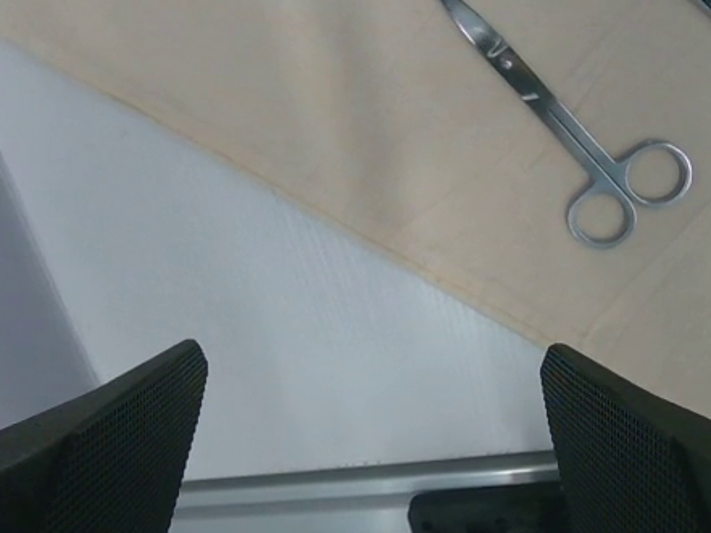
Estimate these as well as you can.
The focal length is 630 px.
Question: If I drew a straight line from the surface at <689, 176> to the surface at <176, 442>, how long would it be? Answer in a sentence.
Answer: The estimated distance from the surface at <176, 442> to the surface at <689, 176> is 22.1 centimeters.

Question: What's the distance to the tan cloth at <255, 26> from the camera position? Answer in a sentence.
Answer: The tan cloth at <255, 26> has a depth from the camera of 26.6 centimeters.

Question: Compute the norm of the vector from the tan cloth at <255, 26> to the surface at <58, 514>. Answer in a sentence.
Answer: Between the tan cloth at <255, 26> and the surface at <58, 514>, the distance is 22.7 centimeters.

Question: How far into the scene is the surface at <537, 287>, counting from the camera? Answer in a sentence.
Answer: Relative to the camera, the surface at <537, 287> sits at a depth of 28.0 centimeters.

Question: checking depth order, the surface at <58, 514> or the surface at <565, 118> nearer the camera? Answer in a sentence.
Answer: Of the surface at <58, 514> and the surface at <565, 118>, the camera is closer to the surface at <58, 514>.

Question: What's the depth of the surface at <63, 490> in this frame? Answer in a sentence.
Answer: The distance between the camera and the surface at <63, 490> comes out to 8.4 centimeters.

